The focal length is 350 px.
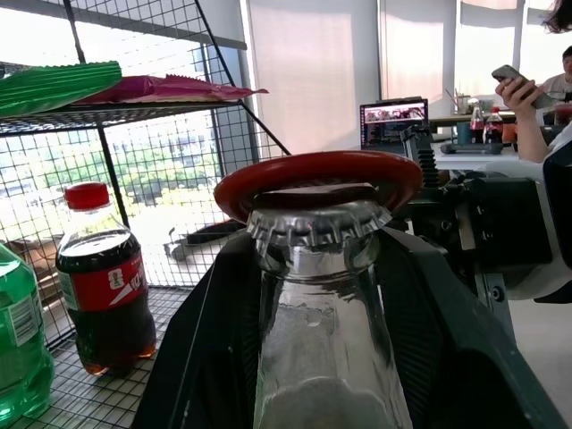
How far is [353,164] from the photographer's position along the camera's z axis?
0.221ft

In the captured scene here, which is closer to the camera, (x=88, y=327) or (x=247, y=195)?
(x=247, y=195)

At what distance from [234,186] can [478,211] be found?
0.108 m

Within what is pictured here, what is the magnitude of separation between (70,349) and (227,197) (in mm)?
336

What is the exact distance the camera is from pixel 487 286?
0.142 meters

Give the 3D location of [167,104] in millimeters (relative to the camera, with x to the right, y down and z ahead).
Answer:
(-85, -80, 251)

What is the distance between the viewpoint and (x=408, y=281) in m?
0.075

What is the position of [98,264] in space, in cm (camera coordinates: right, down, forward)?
(-13.8, 3.6, 25.8)

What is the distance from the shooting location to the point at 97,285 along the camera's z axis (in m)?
0.260

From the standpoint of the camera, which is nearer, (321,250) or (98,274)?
(321,250)

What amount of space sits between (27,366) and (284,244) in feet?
0.857

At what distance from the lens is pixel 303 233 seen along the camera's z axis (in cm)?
7.4

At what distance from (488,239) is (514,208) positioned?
1.6 centimetres

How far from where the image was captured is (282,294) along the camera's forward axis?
8.3 centimetres

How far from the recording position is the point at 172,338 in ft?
0.210

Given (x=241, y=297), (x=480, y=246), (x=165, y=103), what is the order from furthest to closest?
1. (x=165, y=103)
2. (x=480, y=246)
3. (x=241, y=297)

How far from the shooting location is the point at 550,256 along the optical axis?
13.7 centimetres

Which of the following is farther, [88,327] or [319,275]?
[88,327]

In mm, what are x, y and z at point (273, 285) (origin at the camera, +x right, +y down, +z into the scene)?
(-3, 16, 83)

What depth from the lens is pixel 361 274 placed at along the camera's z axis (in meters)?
0.083

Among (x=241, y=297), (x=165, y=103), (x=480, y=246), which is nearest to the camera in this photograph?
(x=241, y=297)

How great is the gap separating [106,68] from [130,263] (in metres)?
0.151
